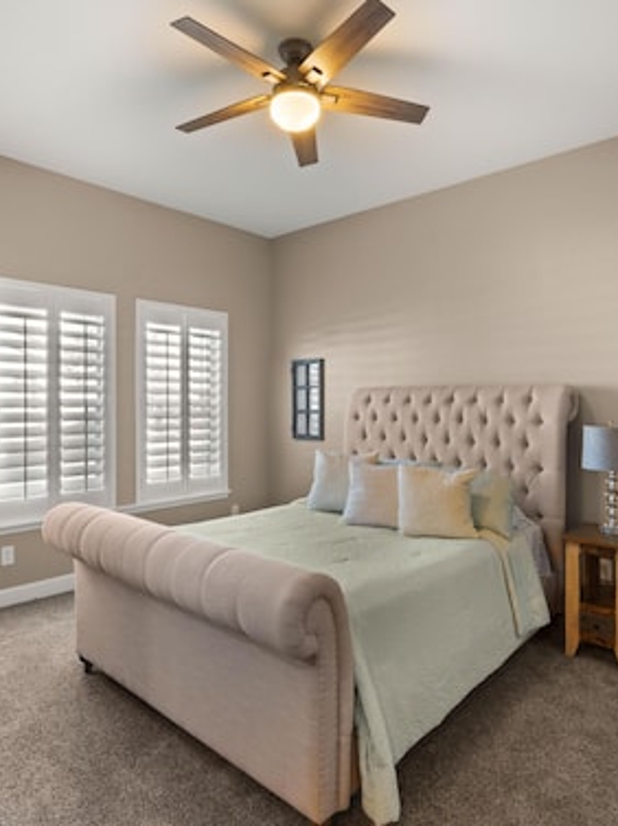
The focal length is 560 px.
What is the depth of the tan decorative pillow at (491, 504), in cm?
303.9
